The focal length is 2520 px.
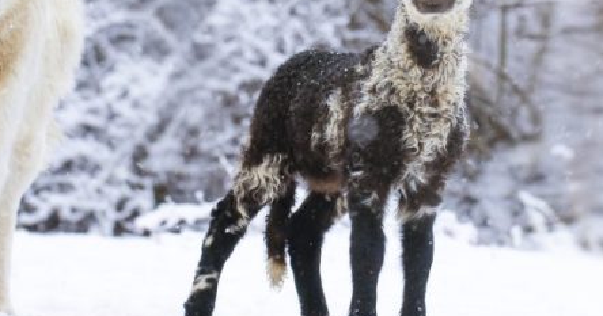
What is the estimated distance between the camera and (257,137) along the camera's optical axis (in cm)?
1017

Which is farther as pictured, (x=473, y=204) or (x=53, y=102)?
(x=473, y=204)

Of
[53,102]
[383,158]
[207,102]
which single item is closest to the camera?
[383,158]

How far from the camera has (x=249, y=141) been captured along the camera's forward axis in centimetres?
1026

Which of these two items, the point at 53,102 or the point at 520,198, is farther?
the point at 520,198

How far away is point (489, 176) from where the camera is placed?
76.6ft

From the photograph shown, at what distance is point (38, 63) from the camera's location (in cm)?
995

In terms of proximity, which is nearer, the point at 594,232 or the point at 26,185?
the point at 26,185

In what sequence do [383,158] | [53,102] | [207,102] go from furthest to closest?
1. [207,102]
2. [53,102]
3. [383,158]

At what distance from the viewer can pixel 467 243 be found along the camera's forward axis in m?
20.0

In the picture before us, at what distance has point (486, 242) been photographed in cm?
2251

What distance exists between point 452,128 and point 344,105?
417 millimetres

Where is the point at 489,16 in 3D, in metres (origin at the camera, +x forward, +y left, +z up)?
(24.07, -1.80, 1.35)

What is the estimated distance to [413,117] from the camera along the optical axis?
9194 mm

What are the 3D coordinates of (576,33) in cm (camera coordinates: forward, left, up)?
(2620, -287, 131)

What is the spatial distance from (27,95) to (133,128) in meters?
12.6

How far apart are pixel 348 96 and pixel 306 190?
39.5 inches

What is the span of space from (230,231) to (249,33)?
12.0 meters

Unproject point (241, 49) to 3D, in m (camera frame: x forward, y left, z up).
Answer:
(22.15, 0.53, 0.95)

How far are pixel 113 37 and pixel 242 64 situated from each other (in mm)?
2297

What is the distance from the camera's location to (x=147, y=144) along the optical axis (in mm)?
22697

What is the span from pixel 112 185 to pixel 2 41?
44.5 ft

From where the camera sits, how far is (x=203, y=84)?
74.1ft
